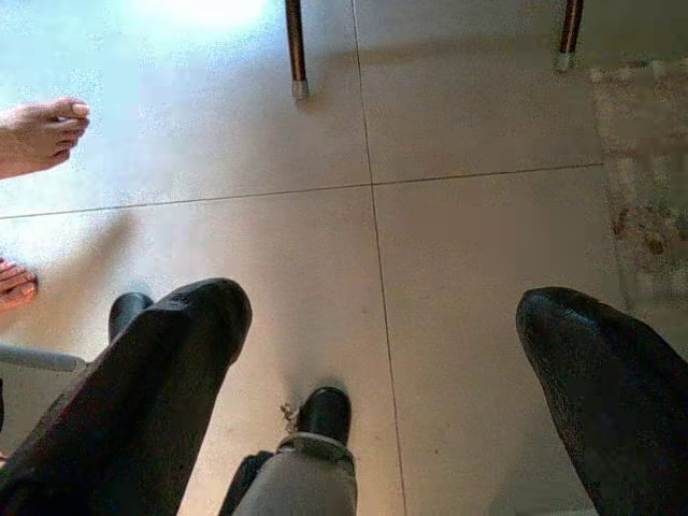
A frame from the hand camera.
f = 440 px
(1) In this picture, how far from the camera is the spot at pixel 622,151 (centimeters)?
Solution: 66.0cm.
(2) Is it more than 20cm from the camera to the spot at pixel 642,396? Write 1 for yes and 0 for no.
Solution: 0
(3) I'd like to know the distance between the spot at pixel 574,358 and the spot at pixel 364,334. In centimeters, please.
Solution: 55.7cm.
(4) What's the distance to the spot at pixel 183,56 from the camera position (centimeters)?
Solution: 68.3cm.
(5) The spot at pixel 364,334 and the spot at pixel 616,384: which of them is farther from the lens?
Solution: The spot at pixel 364,334.
(6) What's the camera depth reading for the spot at pixel 636,310 (centimeters)?
Solution: 63.4cm.
